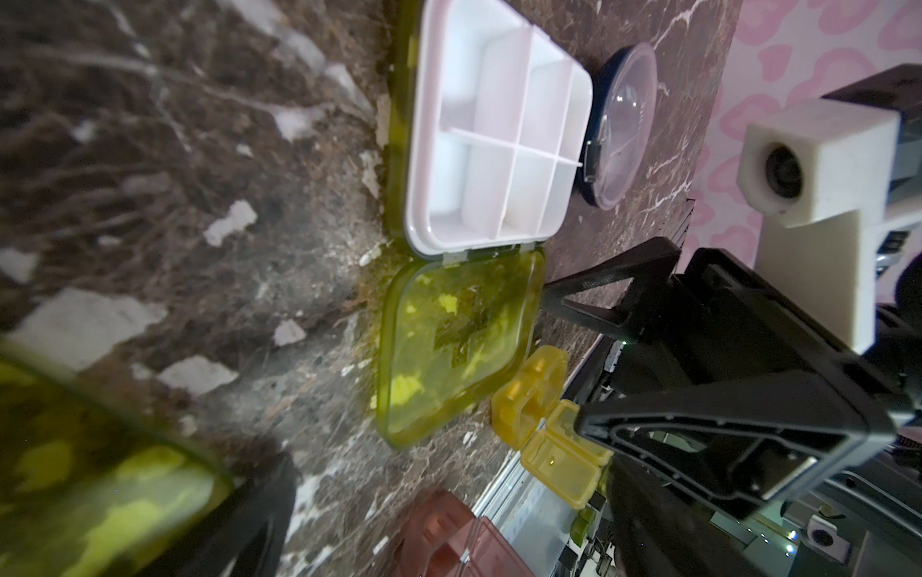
gripper translation to the white tray at [504, 91] (millimeters; positive means right and down and forward) = [+17, -94, +50]
